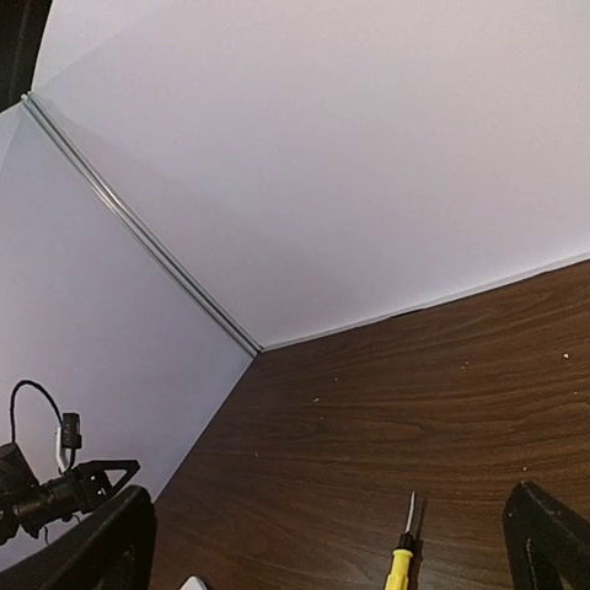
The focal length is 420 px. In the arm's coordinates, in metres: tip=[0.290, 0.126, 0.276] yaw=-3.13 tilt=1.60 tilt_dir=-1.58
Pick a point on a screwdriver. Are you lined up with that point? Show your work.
Screwdriver: at (405, 552)
Where the gripper would land, going straight down: below the picture
Gap right in the picture ≈ -0.106 m
Gap up in the picture ≈ 0.151 m
Picture right, in the arm's axes = (cos(yaw), sin(yaw)) = (cos(-3.13), sin(-3.13)) = (-1.000, -0.012)
Picture up, in the arm's axes = (-sin(yaw), cos(yaw)) = (0.012, -1.000)
Move = gap right × picture right + gap up × picture up = -0.106 × (-1.000, -0.012) + 0.151 × (0.012, -1.000) = (0.108, -0.150) m
New position = tip + move = (0.290, 0.126) + (0.108, -0.150) = (0.398, -0.024) m
Length of the move = √(0.108² + (-0.150)²) = 0.185 m
Lined up (within 0.02 m)? 0.185 ≥ 0.02, so no
